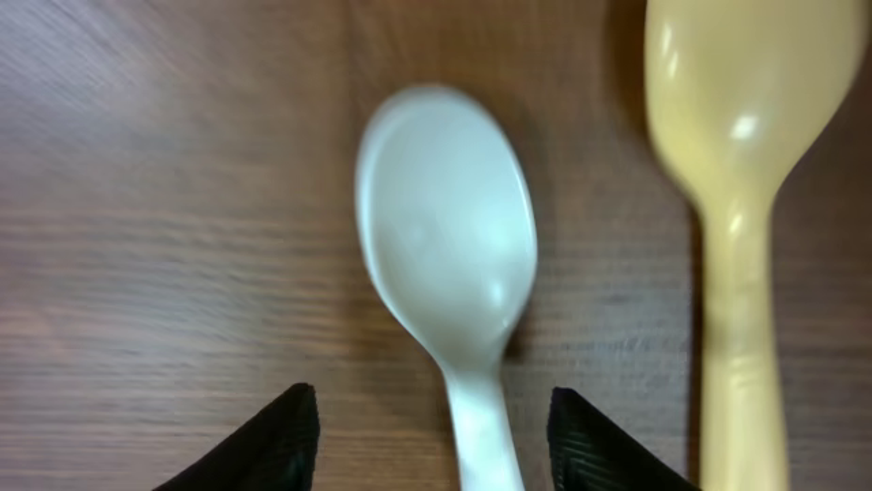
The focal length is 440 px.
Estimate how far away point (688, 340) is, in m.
0.11
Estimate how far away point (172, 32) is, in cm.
7.9
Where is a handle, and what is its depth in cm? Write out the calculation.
Location: (480, 418)
Endpoints: (454, 434), (508, 426)
Size in the image = √((508 - 454)² + (434 - 426)²) = 55 px
Physical size ≈ 1.3 cm
Depth = focal length · physical size / size in the image = 440 · 1.3 / 55 = 10.4 cm
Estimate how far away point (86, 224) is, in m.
0.09
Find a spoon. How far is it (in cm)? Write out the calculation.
Location: (446, 229)
Endpoints: (388, 304), (532, 276)
Size in the image = √((532 - 388)² + (304 - 276)²) = 147 px
Physical size ≈ 2.9 cm
Depth = focal length · physical size / size in the image = 440 · 2.9 / 147 = 8.7 cm
